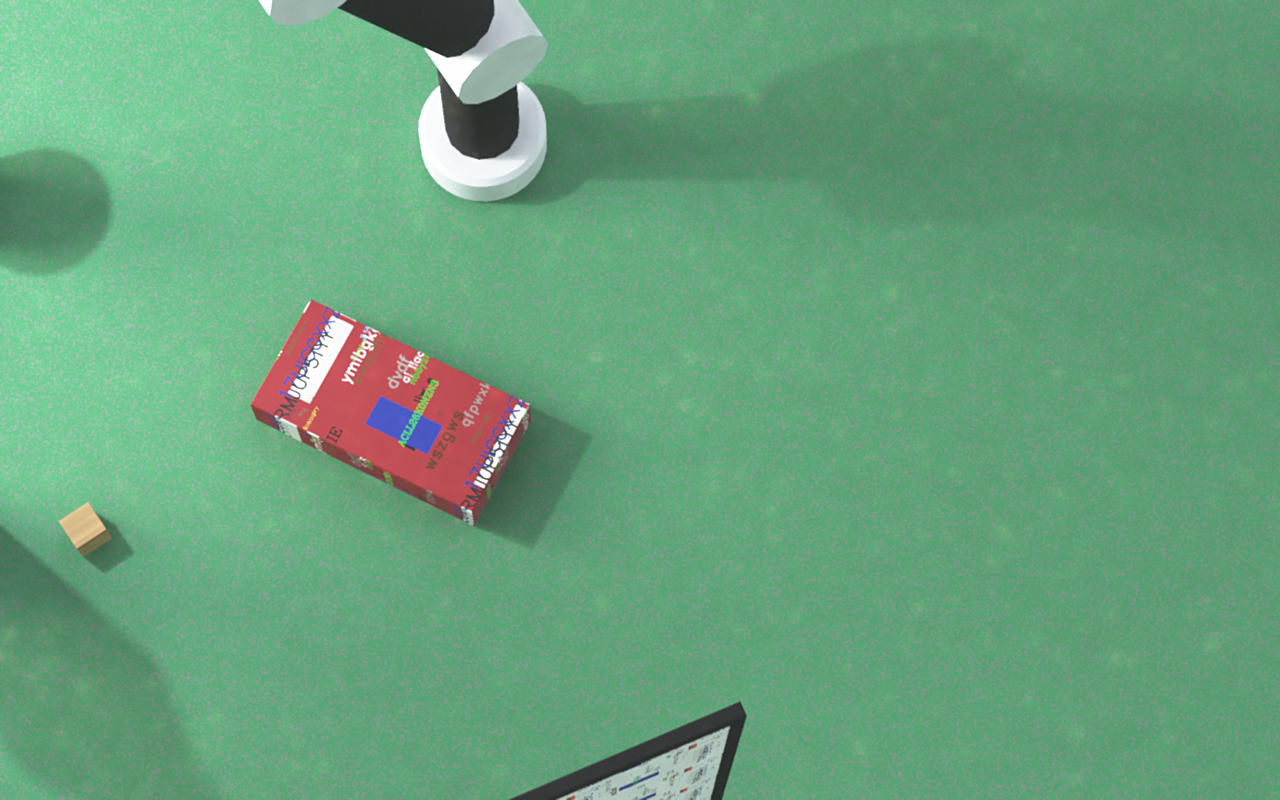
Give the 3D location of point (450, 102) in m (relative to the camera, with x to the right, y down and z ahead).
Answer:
(-0.128, -0.200, 1.741)

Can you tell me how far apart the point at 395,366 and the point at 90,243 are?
24.6 centimetres

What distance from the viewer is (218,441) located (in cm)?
178.3

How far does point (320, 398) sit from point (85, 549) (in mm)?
188

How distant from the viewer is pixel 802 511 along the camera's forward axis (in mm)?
1775

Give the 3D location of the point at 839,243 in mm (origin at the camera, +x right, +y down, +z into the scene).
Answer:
(142, -111, 1837)

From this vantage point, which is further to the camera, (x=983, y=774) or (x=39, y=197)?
(x=39, y=197)

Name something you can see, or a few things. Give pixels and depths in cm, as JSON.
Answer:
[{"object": "cube", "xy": [85, 529], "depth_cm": 173.8}]

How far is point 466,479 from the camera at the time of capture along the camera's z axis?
1741 mm

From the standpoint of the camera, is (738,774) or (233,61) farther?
(233,61)

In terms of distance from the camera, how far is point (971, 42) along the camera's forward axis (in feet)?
6.192

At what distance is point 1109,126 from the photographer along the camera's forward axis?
6.130 feet

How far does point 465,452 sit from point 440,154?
0.220m

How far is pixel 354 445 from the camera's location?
1.747 m

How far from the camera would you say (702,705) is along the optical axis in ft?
5.683

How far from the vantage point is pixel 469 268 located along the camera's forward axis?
1.826 metres

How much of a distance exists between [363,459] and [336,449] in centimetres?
2.3
